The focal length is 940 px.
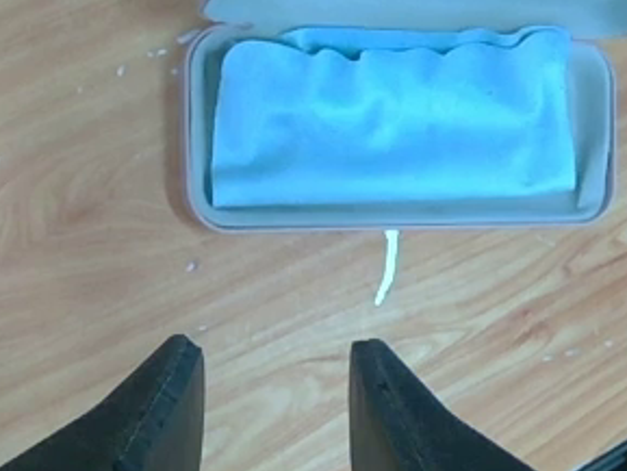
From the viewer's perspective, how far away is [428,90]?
13.19 inches

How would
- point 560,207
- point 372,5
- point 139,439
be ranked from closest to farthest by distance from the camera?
1. point 139,439
2. point 372,5
3. point 560,207

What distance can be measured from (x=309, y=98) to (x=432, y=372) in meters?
0.112

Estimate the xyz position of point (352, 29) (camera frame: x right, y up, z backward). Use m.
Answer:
(0.013, 0.070, -0.319)

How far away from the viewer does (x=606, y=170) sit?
1.182 ft

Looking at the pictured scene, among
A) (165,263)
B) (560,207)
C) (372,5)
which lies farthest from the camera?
(560,207)

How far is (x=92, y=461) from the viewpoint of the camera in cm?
9.0

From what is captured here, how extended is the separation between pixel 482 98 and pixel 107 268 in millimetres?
146

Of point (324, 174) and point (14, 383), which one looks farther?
point (324, 174)

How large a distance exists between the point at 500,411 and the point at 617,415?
0.172 feet

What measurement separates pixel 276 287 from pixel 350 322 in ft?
0.101

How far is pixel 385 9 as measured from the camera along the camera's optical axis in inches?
11.76

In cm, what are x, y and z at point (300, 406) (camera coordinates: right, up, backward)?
(-0.5, -6.1, -33.5)

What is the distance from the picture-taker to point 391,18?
1.021ft

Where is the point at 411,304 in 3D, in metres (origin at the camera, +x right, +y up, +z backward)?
(0.036, -0.026, -0.348)

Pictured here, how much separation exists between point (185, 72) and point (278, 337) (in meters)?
0.097

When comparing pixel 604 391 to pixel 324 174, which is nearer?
pixel 324 174

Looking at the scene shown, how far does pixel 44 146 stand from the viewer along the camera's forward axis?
1.000 ft

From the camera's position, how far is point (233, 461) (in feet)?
1.077

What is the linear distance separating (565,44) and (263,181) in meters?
0.123

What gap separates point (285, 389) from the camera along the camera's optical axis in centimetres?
33.3

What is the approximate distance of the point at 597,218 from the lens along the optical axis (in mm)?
364

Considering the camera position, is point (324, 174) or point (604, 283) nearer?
point (324, 174)
